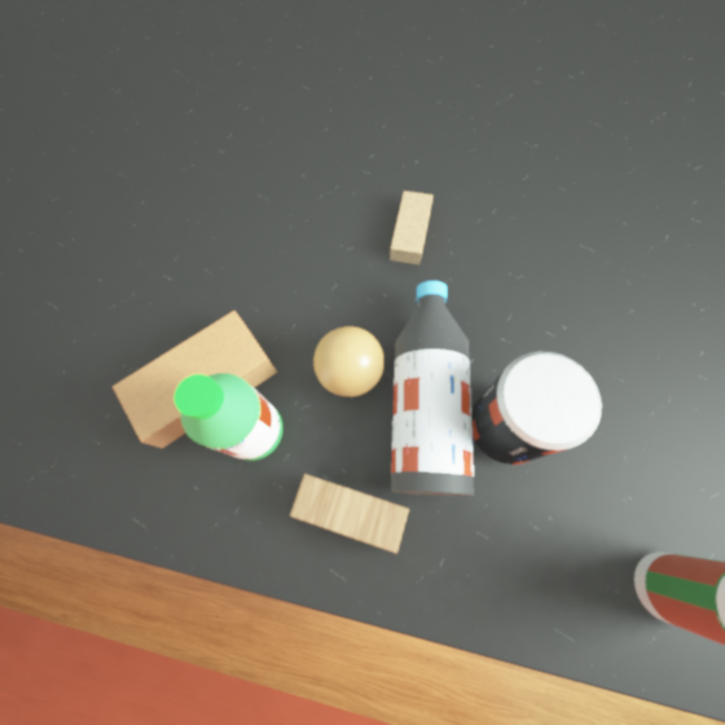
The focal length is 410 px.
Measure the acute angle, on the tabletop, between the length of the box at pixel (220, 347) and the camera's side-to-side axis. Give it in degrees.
36 deg
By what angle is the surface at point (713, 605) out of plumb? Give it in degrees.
0 deg
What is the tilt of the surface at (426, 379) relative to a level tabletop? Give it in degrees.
14 deg
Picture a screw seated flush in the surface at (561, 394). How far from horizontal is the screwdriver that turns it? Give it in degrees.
90 deg
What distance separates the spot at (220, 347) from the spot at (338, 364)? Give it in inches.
5 in
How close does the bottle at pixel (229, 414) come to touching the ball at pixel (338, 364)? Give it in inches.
2 in
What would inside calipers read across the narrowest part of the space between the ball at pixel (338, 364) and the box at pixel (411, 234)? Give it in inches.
4 in
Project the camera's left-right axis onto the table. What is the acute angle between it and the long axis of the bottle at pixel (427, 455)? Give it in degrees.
87 deg
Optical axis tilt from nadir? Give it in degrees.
20 deg
